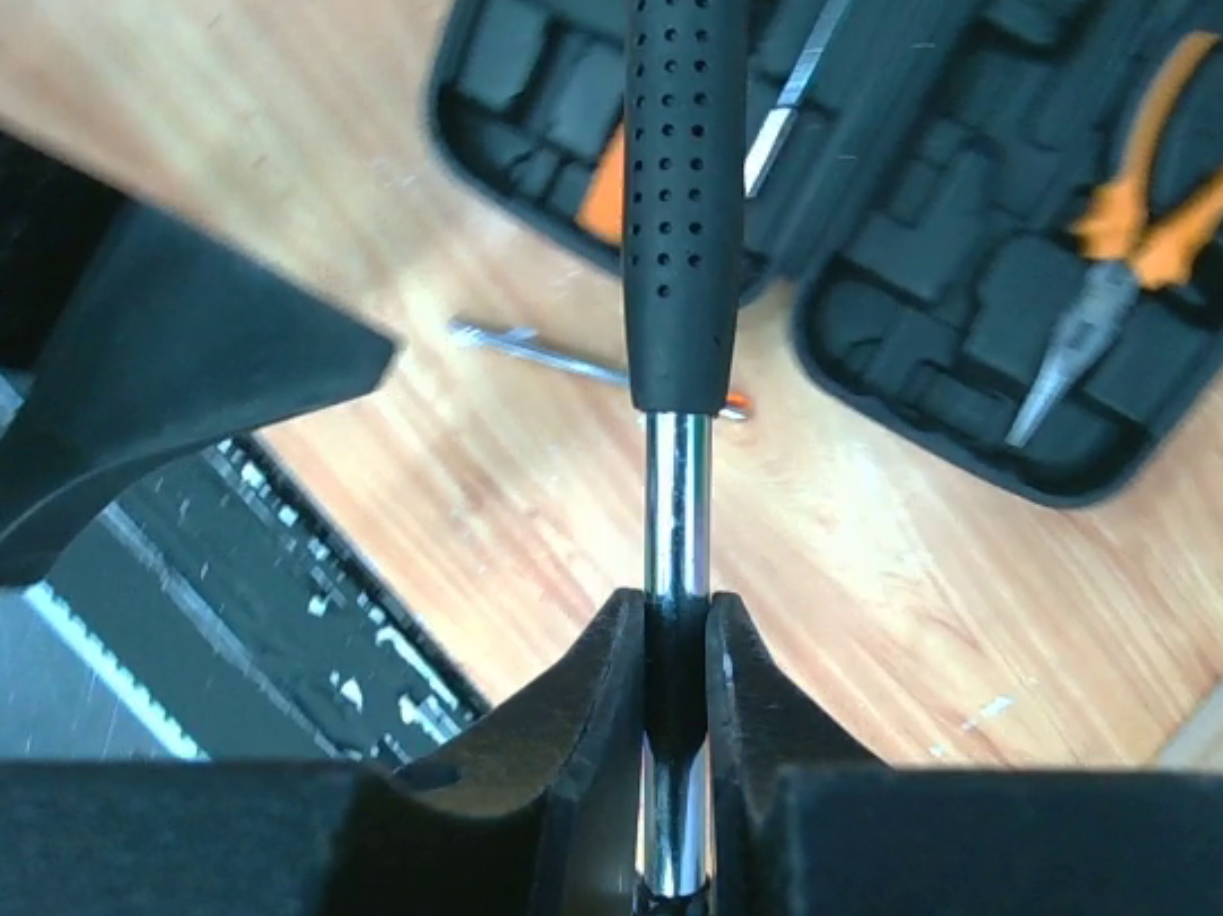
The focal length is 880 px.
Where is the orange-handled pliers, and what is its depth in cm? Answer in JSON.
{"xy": [1138, 256], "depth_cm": 30.9}
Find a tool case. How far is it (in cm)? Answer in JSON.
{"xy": [973, 98], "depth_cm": 31.7}
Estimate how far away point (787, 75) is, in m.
0.309
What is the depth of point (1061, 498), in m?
0.322
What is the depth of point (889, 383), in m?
0.343
